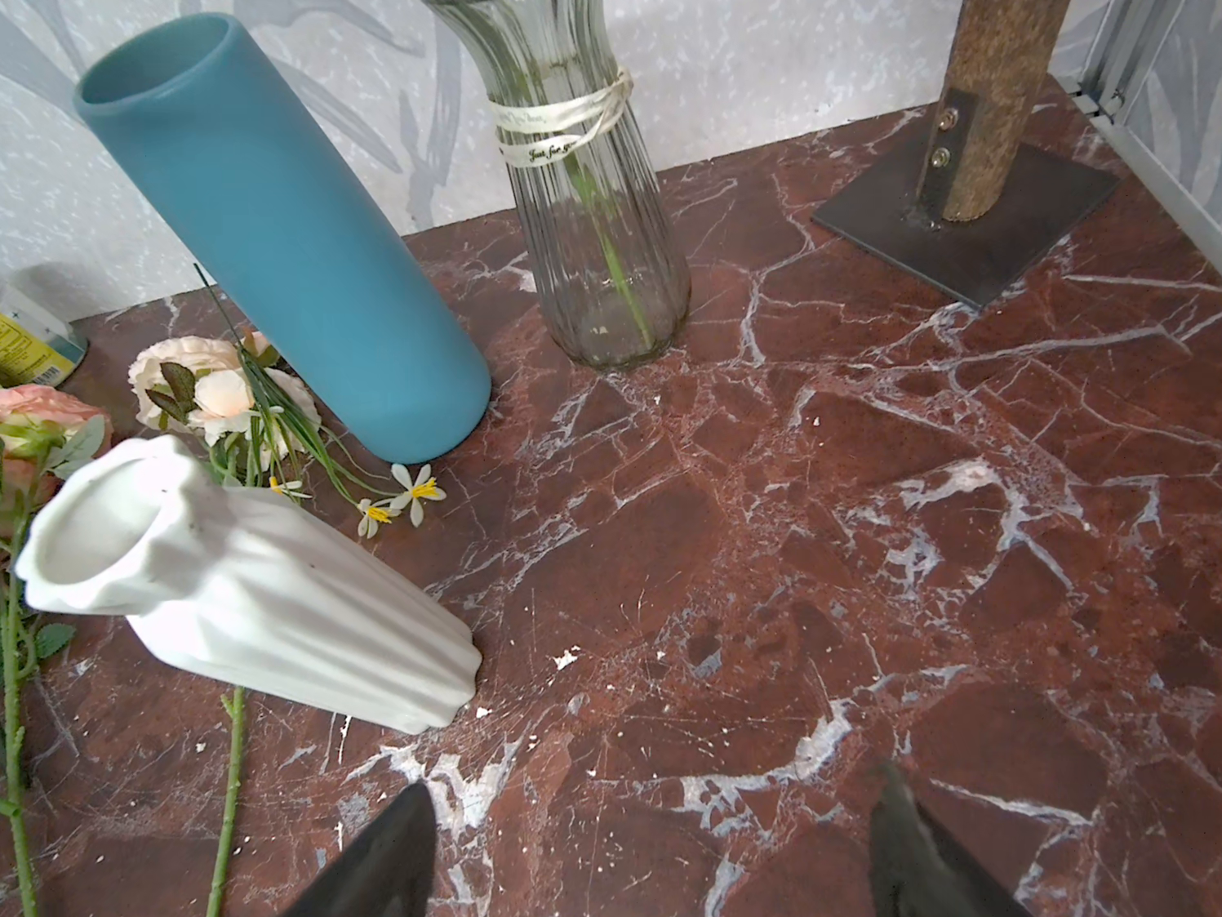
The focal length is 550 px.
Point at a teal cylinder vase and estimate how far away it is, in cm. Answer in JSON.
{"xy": [282, 238], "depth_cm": 25.0}
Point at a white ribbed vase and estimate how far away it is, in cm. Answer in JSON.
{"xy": [246, 585], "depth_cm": 17.2}
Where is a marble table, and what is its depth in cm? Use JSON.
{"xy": [943, 526], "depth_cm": 29.2}
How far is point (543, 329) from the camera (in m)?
0.424
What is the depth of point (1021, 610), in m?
0.265
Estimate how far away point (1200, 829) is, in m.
0.216
